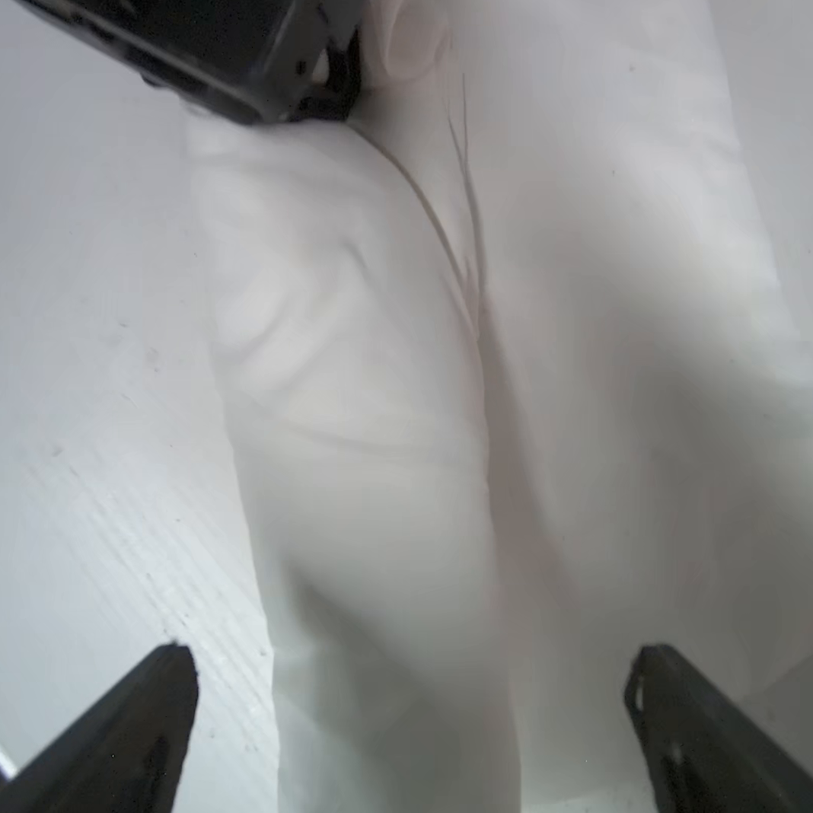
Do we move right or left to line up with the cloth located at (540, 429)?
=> right
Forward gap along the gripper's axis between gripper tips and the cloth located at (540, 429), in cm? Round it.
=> 11 cm
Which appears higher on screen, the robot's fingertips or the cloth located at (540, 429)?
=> the cloth located at (540, 429)
